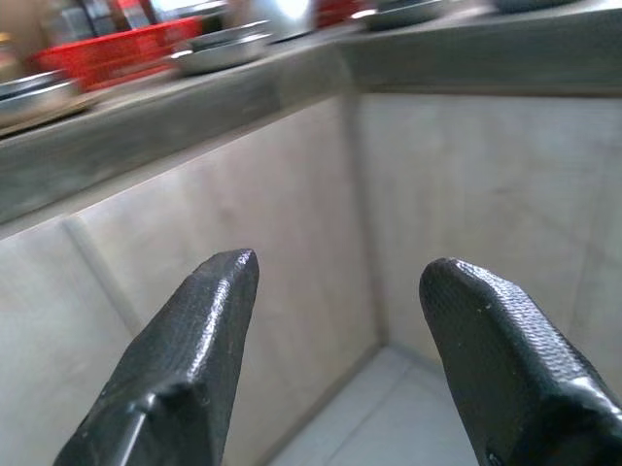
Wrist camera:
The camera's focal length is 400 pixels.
> depth from camera for the spot at <447, 281>
Estimated at 0.088m.
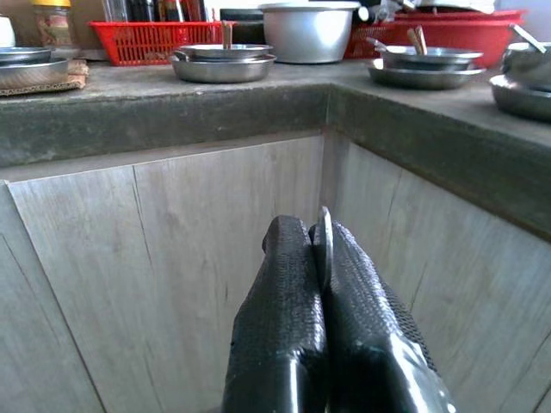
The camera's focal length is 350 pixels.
> depth from camera for the spot at <372, 99>
Estimated at 0.481m.
